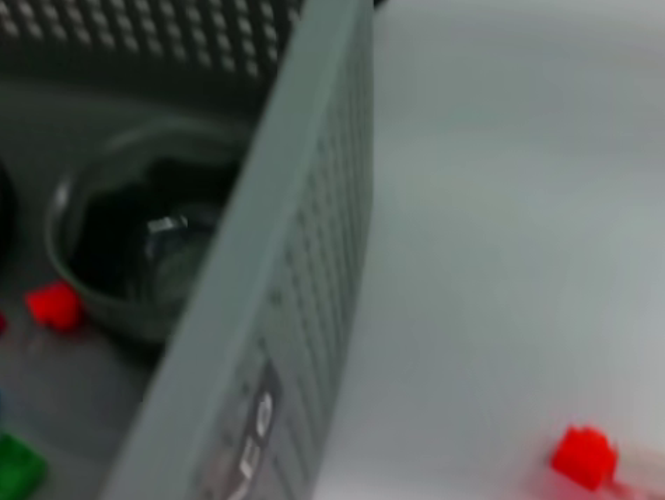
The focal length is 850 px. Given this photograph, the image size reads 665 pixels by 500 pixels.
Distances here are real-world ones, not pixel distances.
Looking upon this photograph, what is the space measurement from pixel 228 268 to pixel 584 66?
0.265 meters

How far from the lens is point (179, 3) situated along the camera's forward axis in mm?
304

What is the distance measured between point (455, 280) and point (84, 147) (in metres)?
0.155

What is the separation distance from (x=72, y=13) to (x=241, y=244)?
22.4 centimetres

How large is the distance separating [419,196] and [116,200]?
111mm

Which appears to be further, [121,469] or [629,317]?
[629,317]

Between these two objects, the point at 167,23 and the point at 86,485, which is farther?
the point at 167,23

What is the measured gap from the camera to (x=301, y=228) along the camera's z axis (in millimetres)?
181

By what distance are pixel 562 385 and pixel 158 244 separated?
0.479 feet

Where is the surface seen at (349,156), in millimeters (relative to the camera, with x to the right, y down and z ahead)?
(4, -25, 225)

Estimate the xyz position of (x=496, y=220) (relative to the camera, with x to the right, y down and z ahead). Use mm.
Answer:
(61, -11, 315)

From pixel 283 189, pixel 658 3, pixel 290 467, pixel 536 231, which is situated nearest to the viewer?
pixel 283 189

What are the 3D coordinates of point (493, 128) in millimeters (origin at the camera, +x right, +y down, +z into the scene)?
(64, -49, 339)

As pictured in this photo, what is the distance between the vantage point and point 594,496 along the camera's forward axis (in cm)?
26.0

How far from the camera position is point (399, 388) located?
0.282m

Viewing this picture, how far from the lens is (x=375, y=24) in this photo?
37.5 centimetres

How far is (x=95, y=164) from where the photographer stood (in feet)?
0.920

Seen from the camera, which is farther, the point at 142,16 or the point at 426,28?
the point at 426,28

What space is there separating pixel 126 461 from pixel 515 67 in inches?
11.12

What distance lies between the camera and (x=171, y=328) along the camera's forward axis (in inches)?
10.03

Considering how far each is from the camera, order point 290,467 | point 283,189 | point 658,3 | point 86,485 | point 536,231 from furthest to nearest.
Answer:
1. point 658,3
2. point 536,231
3. point 86,485
4. point 290,467
5. point 283,189

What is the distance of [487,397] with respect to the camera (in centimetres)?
27.9

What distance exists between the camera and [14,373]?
0.292 meters
